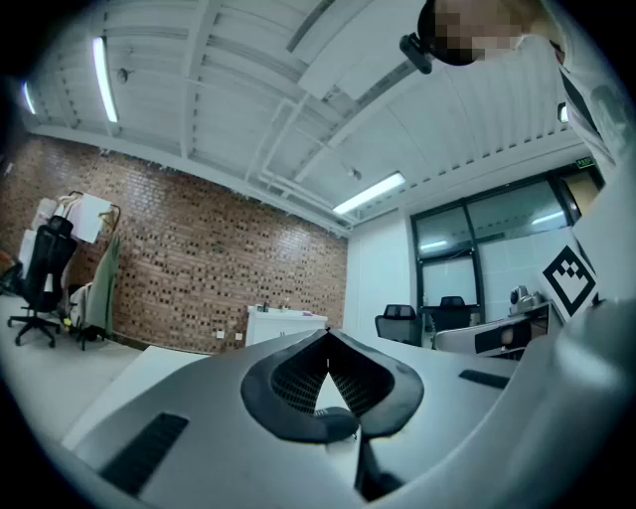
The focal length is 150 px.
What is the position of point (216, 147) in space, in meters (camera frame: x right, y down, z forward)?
(-1.604, -1.575, 1.676)

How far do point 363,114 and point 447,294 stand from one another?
2474 millimetres

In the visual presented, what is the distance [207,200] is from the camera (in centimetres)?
175.0

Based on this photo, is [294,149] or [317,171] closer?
[294,149]

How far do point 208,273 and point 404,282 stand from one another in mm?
2697

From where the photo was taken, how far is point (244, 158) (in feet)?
6.314

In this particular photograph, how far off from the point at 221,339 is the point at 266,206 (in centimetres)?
204.3

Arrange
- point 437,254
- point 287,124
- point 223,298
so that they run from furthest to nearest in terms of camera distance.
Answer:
point 437,254 > point 223,298 > point 287,124

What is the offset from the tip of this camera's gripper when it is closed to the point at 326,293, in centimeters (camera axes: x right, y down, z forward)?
(2.5, 66.8, 256.3)

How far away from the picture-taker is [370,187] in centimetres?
183.6

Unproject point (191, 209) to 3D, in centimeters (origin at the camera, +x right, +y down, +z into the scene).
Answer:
(-179.2, -60.1, 160.2)

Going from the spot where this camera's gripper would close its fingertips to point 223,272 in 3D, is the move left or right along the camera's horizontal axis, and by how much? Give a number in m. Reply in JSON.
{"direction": "left", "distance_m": 1.329}

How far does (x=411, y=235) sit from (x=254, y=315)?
2630mm

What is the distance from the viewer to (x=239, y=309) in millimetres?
1777

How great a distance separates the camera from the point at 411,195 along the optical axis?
2244mm

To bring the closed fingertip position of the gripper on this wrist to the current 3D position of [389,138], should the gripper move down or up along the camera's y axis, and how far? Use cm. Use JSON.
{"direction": "up", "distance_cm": 145.7}

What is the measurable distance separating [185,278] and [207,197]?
115.0cm

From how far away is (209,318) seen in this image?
1521 mm

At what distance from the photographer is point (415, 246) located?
232.1 cm

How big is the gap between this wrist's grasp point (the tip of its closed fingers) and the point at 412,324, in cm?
165.7

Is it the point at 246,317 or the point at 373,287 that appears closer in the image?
the point at 246,317

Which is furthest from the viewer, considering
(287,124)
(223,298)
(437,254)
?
(437,254)

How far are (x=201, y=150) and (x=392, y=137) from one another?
8.967 ft

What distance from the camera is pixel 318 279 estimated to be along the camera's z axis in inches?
103.83

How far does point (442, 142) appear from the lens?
1.336 meters

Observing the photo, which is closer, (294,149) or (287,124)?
(287,124)

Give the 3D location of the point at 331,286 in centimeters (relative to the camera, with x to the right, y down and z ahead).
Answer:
(12.7, 61.5, 277.4)
